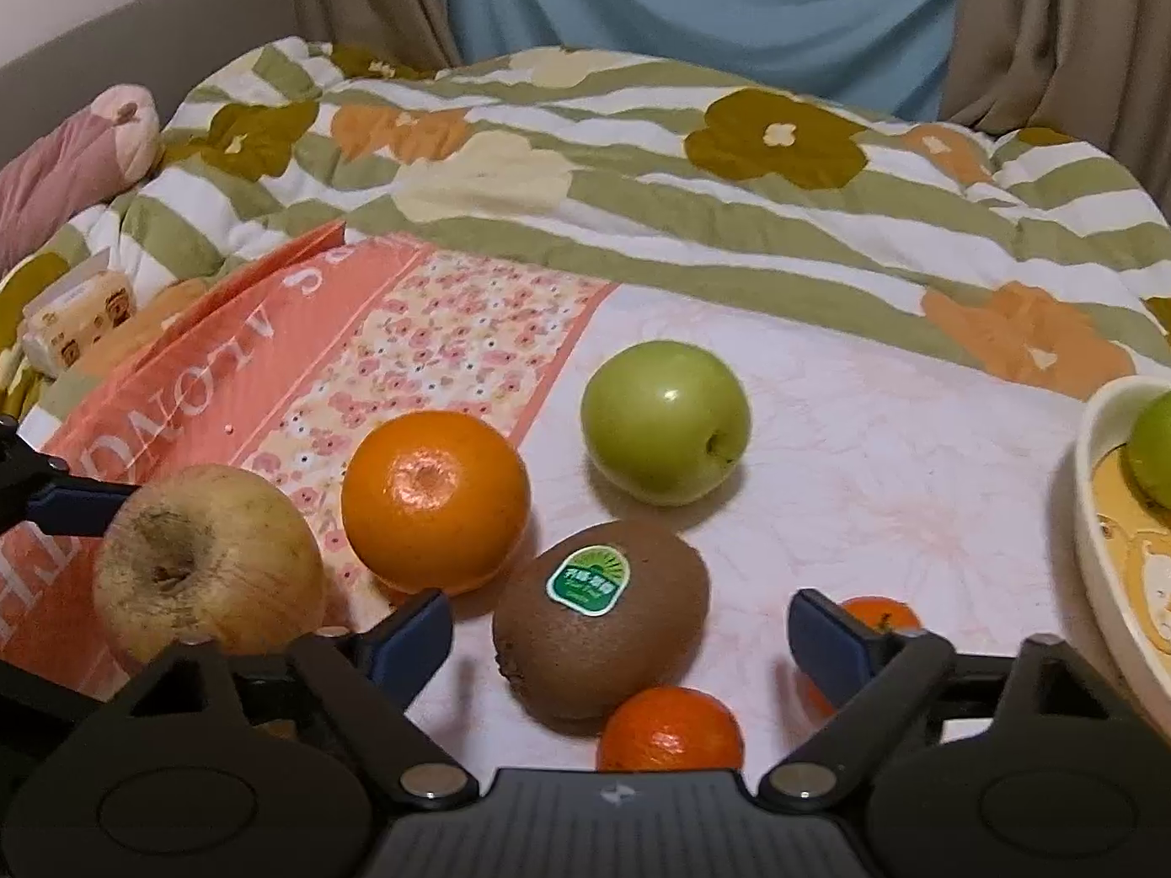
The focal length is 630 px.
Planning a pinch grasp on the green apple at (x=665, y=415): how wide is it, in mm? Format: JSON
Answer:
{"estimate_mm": 55}
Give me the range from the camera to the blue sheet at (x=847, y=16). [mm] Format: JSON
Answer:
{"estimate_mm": 1070}
